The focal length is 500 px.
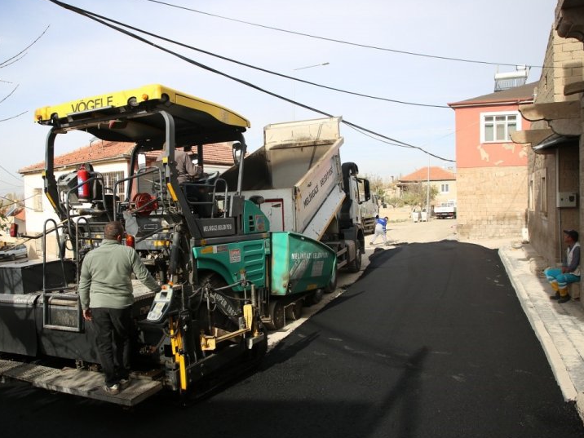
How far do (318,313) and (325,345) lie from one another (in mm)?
1875

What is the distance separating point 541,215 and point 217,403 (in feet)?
37.7

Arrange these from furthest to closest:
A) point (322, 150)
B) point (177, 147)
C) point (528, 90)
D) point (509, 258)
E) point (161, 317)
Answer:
point (528, 90), point (509, 258), point (322, 150), point (177, 147), point (161, 317)

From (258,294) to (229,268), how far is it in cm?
88

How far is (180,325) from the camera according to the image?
429 cm

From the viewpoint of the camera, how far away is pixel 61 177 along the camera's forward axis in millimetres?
5759

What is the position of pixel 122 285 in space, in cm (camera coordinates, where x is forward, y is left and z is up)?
(422, 145, -56)

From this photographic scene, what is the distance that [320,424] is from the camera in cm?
409

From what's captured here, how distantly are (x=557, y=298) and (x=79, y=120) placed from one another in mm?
7862

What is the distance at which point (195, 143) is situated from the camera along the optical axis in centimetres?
675

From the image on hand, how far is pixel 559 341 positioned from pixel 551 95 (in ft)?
27.7

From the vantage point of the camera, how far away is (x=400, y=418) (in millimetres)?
4192

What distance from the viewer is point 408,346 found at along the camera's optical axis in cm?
622

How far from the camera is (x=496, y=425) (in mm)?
4036

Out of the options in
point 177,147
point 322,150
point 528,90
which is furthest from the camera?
point 528,90

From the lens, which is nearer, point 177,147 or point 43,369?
point 43,369

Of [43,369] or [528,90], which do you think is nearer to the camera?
[43,369]

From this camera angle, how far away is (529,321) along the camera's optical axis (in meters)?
7.33

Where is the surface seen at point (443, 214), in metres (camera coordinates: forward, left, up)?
(43.87, -12.96, 0.42)

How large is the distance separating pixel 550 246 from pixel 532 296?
3.45 metres

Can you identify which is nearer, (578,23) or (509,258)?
(578,23)

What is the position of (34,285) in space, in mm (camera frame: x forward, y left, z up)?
(5161, 2719, -698)

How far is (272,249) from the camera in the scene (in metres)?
7.03
